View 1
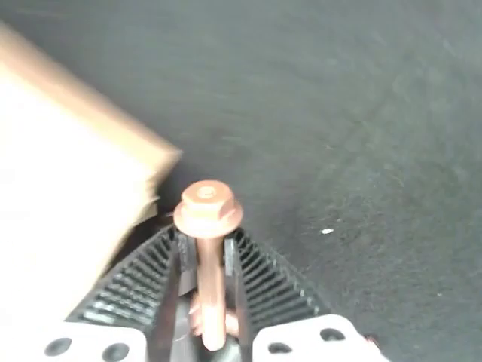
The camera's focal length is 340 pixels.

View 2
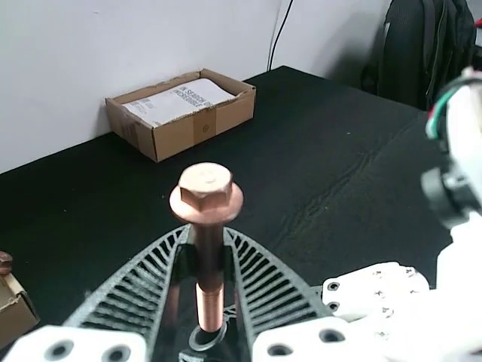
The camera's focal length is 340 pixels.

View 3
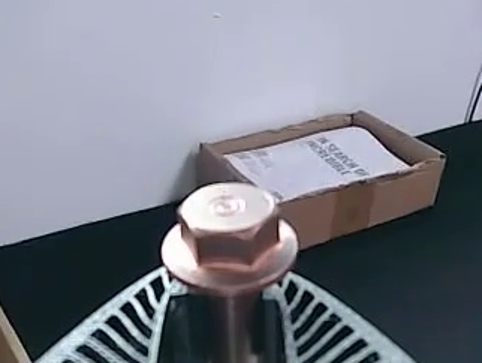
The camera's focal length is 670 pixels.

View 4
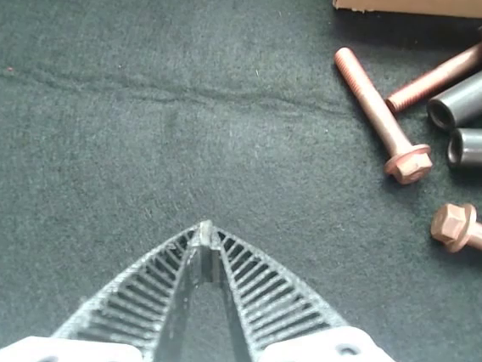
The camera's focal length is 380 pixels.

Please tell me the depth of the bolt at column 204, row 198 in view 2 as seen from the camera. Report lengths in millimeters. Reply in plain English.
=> Maybe 93 mm.
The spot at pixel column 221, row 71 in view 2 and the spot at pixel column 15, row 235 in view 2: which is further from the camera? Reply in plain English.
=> The spot at pixel column 221, row 71 in view 2, it's more distant.
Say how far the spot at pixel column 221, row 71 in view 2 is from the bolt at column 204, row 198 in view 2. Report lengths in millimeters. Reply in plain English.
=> Close to 545 mm.
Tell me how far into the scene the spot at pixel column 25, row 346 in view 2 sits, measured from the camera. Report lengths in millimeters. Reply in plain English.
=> Around 72 mm.
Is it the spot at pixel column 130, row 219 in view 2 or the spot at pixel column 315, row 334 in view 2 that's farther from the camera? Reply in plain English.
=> Looks like the spot at pixel column 130, row 219 in view 2.
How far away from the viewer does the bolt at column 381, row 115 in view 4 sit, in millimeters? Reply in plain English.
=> Looks like 162 mm.
